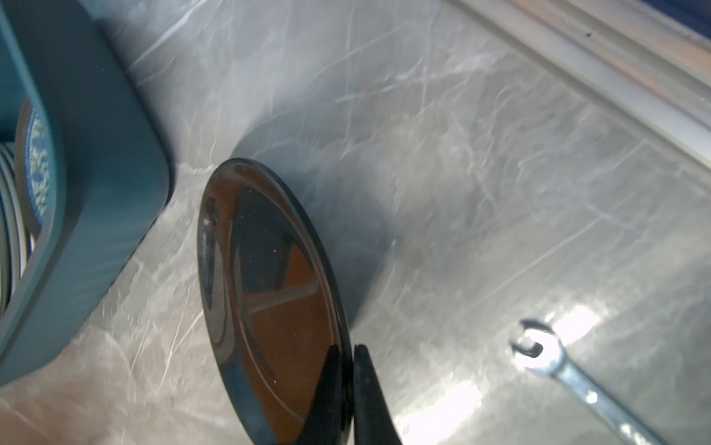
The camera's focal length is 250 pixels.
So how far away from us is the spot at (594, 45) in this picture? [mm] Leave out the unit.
101

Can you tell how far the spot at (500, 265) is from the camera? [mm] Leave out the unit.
115

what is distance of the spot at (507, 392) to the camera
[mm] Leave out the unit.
117

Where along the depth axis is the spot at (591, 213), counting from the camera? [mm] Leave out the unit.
102

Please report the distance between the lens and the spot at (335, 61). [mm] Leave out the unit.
141

